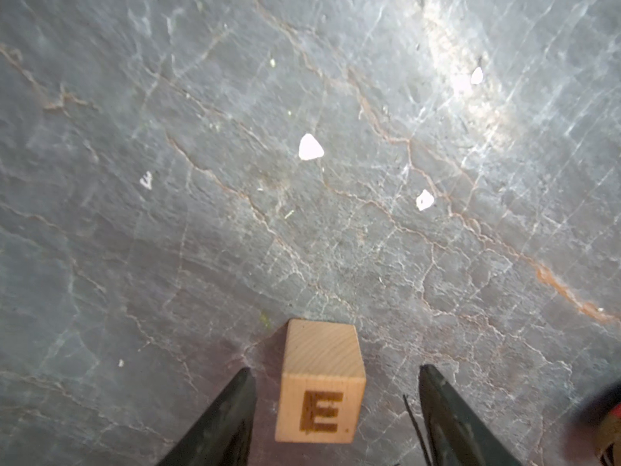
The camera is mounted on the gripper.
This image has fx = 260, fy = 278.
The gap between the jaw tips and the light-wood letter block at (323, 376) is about 6 mm.
